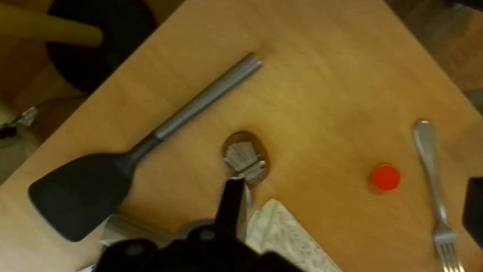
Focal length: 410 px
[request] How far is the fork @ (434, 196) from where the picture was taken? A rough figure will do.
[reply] Approximately 19 inches.
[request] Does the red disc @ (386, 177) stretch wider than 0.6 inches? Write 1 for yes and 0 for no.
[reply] 1
